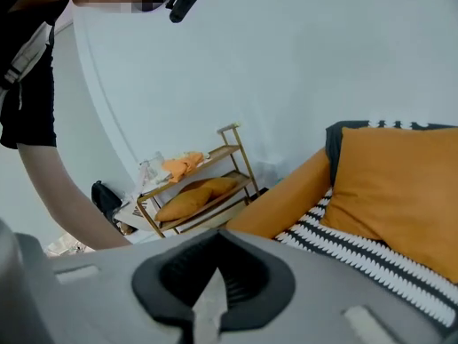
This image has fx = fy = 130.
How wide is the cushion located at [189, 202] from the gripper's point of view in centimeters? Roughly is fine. Approx. 12 cm
